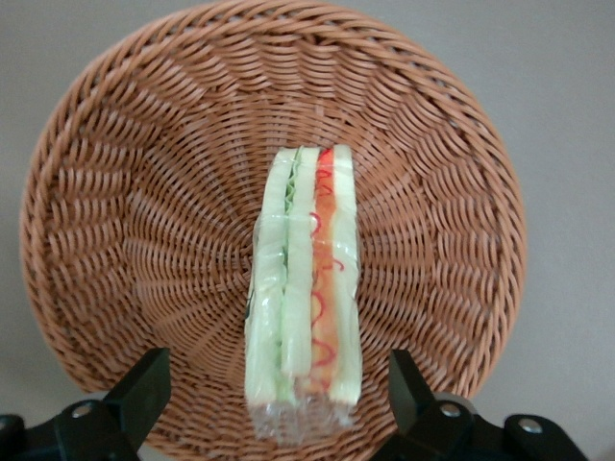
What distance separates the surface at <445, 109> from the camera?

7.6 in.

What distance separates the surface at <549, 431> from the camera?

3.6 in.

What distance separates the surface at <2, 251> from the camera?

11.0 in.

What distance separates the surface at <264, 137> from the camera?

9.5 in.

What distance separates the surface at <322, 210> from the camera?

7.6 in.

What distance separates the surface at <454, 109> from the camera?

7.6 in.

